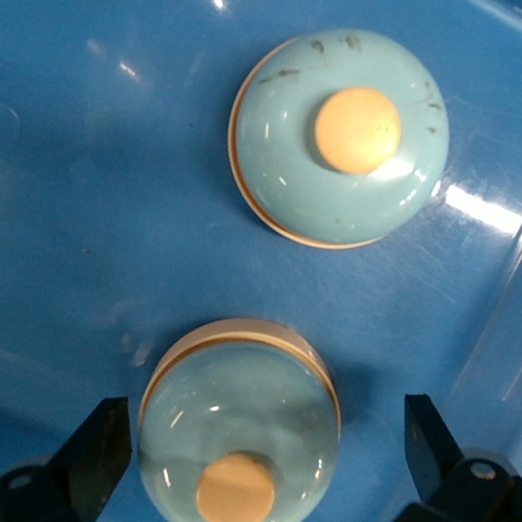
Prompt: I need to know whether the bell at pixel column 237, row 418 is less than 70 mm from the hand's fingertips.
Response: Yes

